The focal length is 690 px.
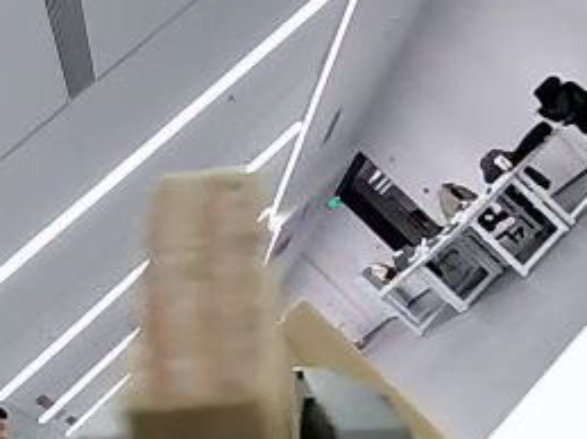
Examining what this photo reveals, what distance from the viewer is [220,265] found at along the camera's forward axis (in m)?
0.078

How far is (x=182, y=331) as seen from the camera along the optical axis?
70mm

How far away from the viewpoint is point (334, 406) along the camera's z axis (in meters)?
0.081

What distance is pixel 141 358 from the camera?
67mm

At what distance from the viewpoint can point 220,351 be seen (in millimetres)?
68

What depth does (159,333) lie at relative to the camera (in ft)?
0.228
